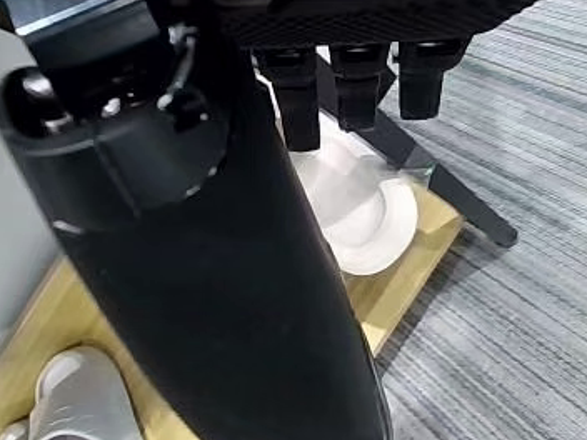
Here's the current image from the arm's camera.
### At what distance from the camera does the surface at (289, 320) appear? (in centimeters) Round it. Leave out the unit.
7

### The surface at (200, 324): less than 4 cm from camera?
no

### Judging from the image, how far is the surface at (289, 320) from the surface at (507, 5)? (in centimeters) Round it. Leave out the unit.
5

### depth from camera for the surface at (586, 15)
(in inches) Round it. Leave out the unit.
25

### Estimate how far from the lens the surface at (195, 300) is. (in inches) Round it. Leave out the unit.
3

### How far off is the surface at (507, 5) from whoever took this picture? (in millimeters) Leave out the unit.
61

